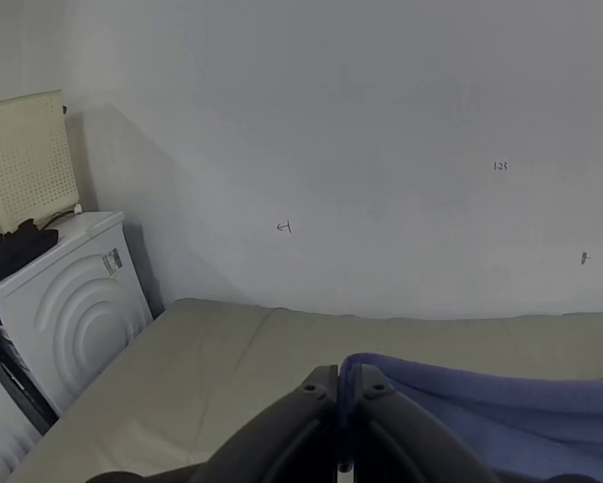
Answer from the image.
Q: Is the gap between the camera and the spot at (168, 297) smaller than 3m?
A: Yep
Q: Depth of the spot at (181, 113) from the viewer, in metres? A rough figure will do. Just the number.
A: 0.97
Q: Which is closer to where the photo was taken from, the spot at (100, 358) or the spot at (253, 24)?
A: spot at (253, 24)
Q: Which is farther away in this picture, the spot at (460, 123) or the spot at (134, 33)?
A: spot at (134, 33)
